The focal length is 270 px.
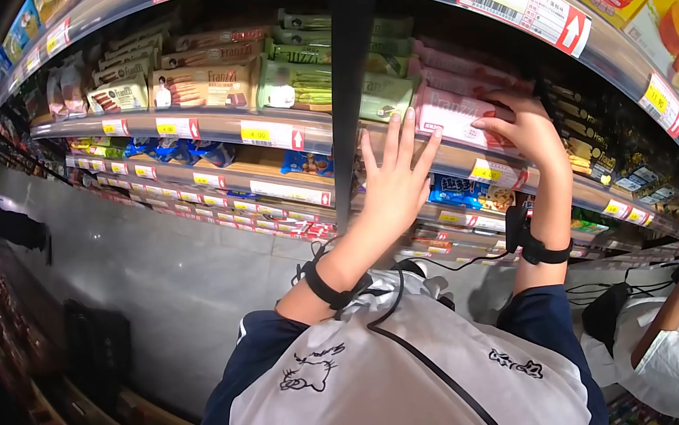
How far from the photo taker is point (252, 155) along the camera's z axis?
58.8 cm

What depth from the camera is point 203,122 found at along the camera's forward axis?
362mm

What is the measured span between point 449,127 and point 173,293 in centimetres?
182.2

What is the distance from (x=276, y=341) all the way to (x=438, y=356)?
0.18 meters

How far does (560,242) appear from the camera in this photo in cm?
25.4

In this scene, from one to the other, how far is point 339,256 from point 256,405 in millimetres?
214

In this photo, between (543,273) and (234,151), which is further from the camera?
(234,151)

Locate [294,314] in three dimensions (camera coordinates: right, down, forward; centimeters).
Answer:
(-6.3, 13.4, 33.8)

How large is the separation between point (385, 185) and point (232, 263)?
1.27m

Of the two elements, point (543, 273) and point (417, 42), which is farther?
point (417, 42)

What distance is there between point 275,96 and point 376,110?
0.429ft

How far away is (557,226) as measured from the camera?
0.818 ft

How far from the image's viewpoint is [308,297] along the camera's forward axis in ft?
1.12

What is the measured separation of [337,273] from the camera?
34.1cm

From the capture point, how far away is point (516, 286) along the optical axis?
32.5 cm

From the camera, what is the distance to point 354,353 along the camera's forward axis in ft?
0.73

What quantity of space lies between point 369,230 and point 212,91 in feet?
0.94

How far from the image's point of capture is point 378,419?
151mm

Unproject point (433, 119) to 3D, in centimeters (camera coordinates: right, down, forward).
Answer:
(11.3, -11.5, 30.3)

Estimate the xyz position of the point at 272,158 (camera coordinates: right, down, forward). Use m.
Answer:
(-0.153, -0.121, 0.593)
